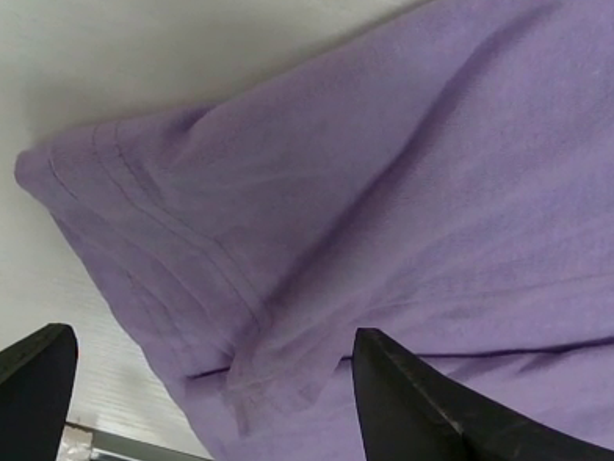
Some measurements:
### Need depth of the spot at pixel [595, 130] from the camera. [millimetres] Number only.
156

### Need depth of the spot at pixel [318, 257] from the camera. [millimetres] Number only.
185

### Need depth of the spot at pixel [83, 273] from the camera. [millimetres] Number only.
202

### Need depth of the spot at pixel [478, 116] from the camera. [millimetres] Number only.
154

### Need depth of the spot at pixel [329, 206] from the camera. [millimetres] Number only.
176

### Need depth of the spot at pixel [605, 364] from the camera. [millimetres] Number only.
211

